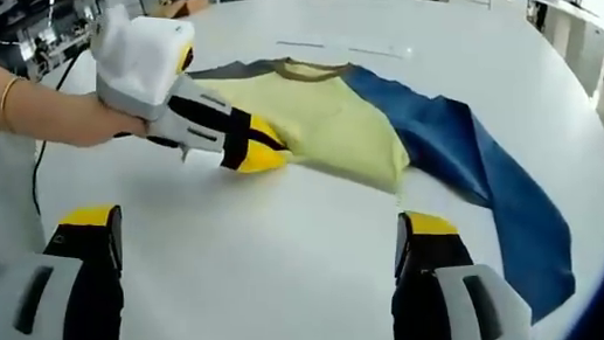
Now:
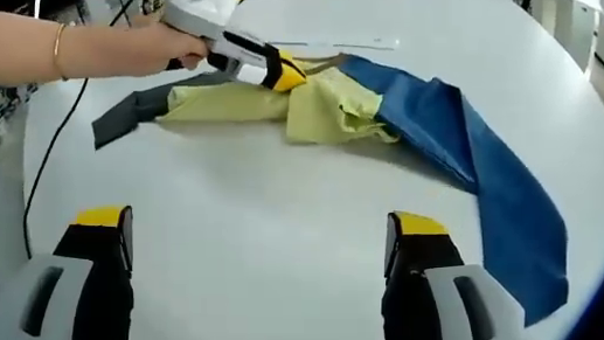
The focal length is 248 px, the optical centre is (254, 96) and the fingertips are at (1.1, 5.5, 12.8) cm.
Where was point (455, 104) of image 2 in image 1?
[464, 121]
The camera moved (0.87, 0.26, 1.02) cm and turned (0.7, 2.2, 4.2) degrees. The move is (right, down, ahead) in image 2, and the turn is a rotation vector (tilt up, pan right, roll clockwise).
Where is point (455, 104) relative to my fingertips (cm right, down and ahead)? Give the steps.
In image 1: (464, 121)
Lens distortion: too large to triangulate
Depth by eye ~ 19.9 cm
Right of the camera ~ 21.1 cm
Down from the camera ~ 0.8 cm
From the fingertips = (right, down, depth) - fingertips = (21.1, 0.8, 19.9) - (1.1, 5.5, 12.8) = (20.0, -4.7, 7.1) cm
Is that point where the fingertips would close? no
